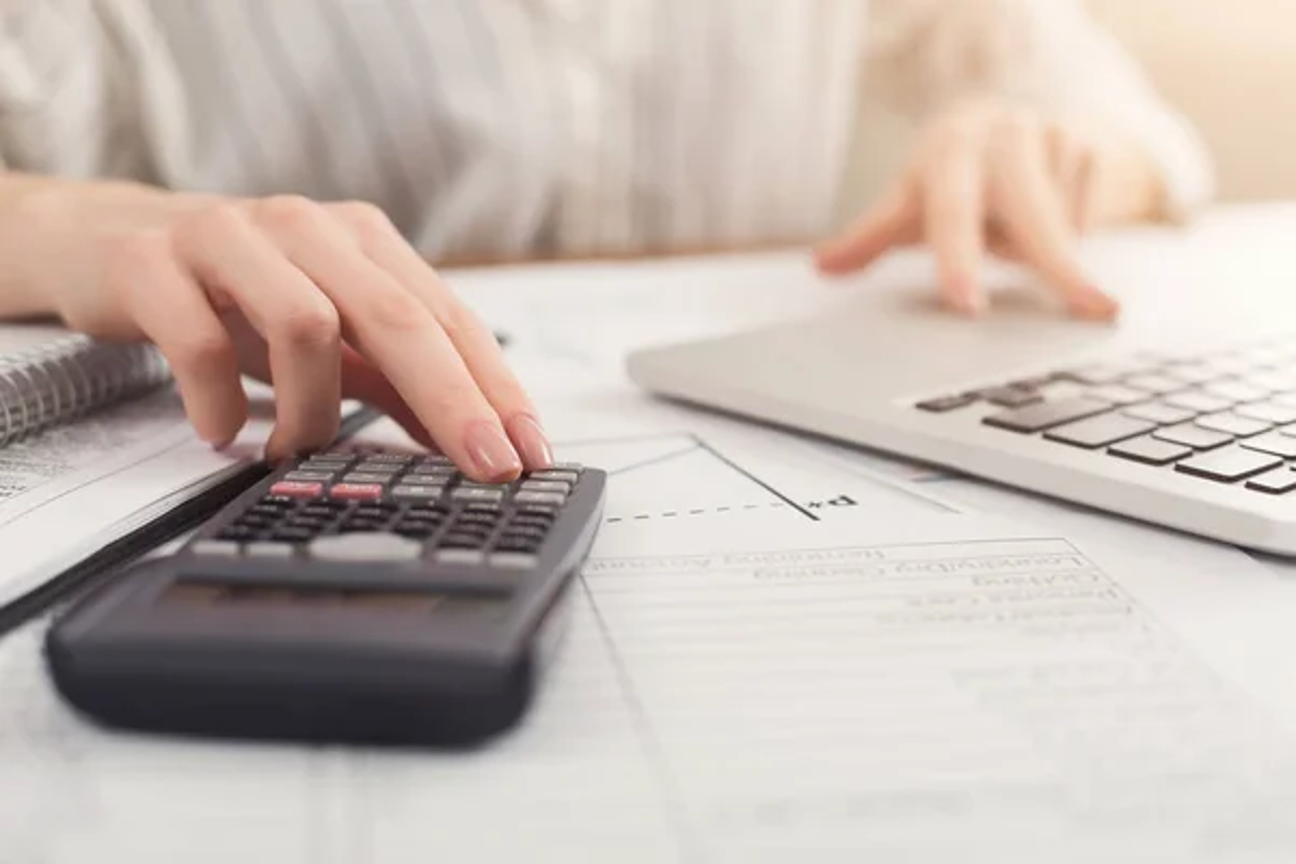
- please estimate depth for the black calculator at <340, 605>
Measure in millimetres.
= 328
